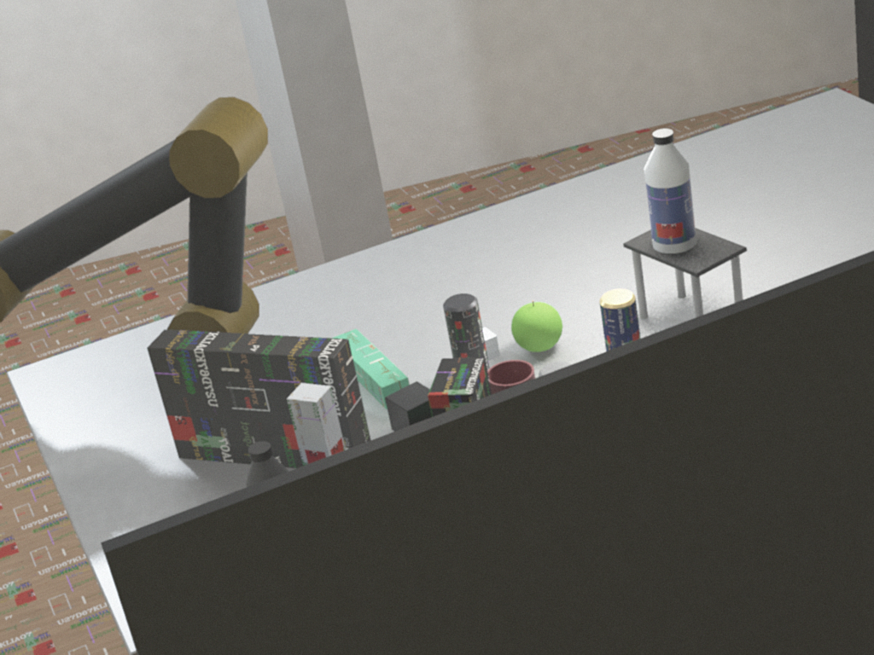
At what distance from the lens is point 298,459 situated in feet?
7.866

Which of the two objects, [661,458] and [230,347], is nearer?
[661,458]

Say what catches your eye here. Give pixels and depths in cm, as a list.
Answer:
- box (249, 391): 236.3 cm
- can (464, 327): 247.9 cm

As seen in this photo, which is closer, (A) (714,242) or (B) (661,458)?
(B) (661,458)

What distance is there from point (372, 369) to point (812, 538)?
0.770 meters

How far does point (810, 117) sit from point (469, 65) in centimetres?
191.3

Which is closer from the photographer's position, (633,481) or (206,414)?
(633,481)

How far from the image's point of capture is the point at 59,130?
478.1 cm

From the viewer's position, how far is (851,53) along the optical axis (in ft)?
17.059

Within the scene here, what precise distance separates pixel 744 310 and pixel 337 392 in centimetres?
66.2

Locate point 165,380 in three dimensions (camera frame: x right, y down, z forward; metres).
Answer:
(-0.395, 0.077, 2.413)

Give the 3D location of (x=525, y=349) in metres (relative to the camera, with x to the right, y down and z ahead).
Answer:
(0.137, 0.034, 2.569)

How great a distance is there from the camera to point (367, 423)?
248.4cm

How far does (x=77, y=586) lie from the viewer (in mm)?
3554

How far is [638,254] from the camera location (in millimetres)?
2563

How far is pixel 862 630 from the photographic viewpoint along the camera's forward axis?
2.158 metres

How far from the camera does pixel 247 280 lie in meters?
4.703

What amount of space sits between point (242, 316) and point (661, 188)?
67.6 cm
